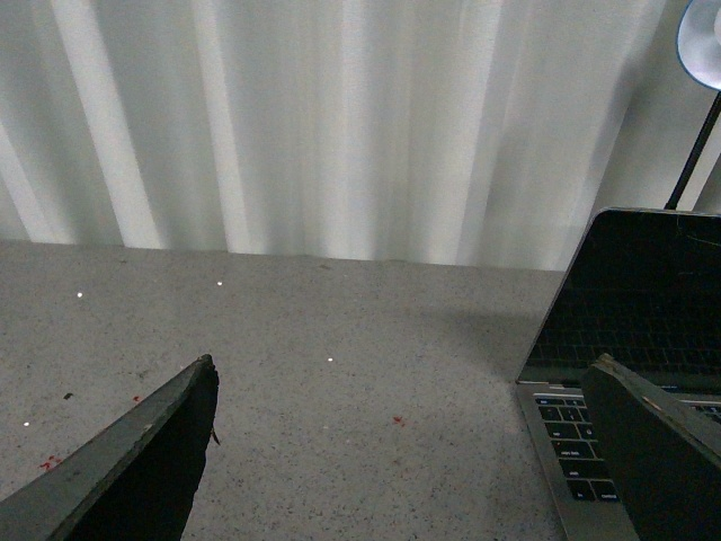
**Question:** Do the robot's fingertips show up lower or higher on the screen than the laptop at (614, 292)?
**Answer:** lower

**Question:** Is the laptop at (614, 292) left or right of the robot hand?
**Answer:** right

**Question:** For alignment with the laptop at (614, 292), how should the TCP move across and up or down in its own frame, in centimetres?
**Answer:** right by 18.9 / down by 11.4

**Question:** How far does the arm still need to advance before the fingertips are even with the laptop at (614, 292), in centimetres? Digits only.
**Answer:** 21.6

